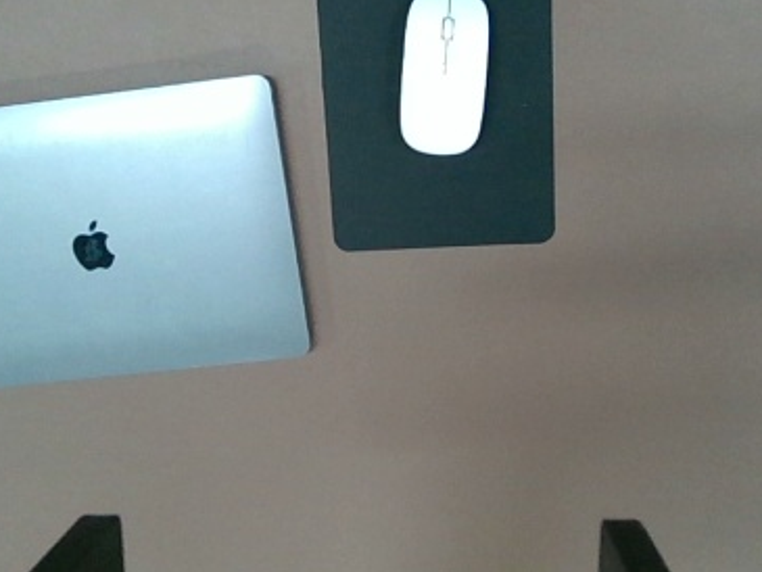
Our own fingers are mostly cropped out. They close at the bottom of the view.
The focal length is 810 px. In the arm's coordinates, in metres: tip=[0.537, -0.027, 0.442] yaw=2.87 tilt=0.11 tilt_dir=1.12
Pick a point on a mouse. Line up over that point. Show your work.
Mouse: pixel (443, 63)
Spot straight below the gripper: (409, 221)
Offset right in the picture ≈ 0.026 m
Offset up in the picture ≈ 0.113 m
Picture right, in the arm's axes = (cos(yaw), sin(yaw)) = (cos(2.87), sin(2.87)) = (-0.963, 0.268)
Picture up, in the arm's axes = (-sin(yaw), cos(yaw)) = (-0.268, -0.963)
Move = offset right × picture right + offset up × picture up = 0.026 × (-0.963, 0.268) + 0.113 × (-0.268, -0.963) = (-0.055, -0.102) m
New position = tip + move = (0.537, -0.027) + (-0.055, -0.102) = (0.482, -0.129) m
Length of the move = √((-0.055)² + (-0.102)²) = 0.116 m
Lined up already (within 0.02 m)? 0.116 ≥ 0.02, so no
